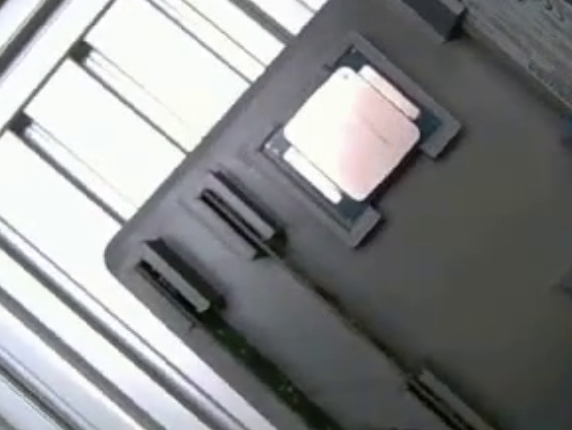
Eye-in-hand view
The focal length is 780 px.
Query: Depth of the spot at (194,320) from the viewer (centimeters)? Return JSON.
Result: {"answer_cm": 29.0}
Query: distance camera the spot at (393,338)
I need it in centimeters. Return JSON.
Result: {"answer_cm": 30.8}
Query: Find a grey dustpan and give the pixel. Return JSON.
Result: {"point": null}
